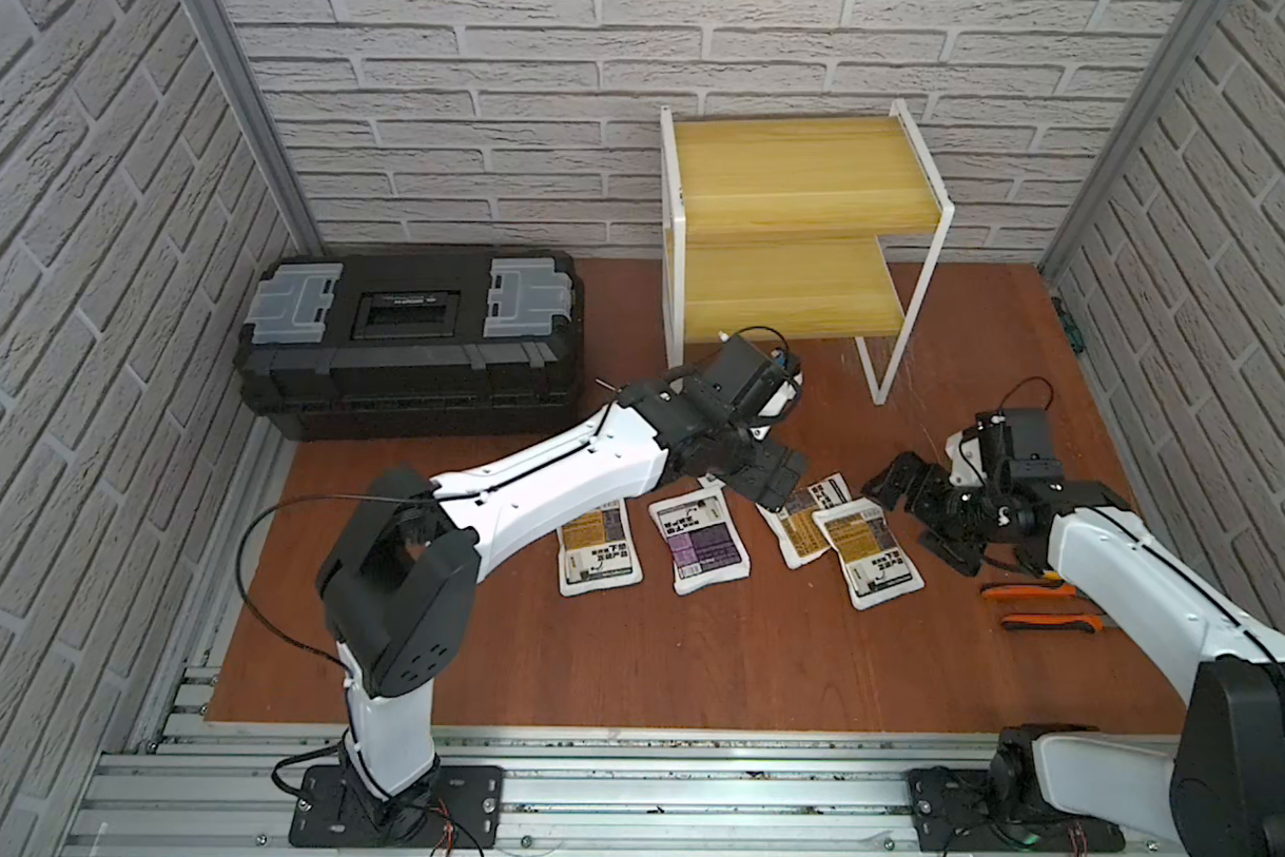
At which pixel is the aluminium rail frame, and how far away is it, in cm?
(782, 815), 76.5 cm
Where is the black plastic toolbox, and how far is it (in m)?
(332, 344), 0.904 m
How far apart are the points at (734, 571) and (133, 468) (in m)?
0.68
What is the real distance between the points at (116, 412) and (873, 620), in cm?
85.1
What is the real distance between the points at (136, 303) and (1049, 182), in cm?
120.6
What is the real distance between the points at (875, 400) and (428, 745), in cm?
71.0
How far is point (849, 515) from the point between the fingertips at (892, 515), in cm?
6.2
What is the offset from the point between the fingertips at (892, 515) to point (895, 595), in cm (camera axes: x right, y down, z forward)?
0.5, 9.4, 0.5
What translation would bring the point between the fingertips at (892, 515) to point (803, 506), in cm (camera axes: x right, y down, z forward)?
-9.0, 0.3, 6.6
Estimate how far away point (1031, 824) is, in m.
0.69
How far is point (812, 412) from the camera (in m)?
1.07
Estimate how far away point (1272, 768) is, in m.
0.42
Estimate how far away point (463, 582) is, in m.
0.46
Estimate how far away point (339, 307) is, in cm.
94.3
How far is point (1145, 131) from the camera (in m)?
1.03
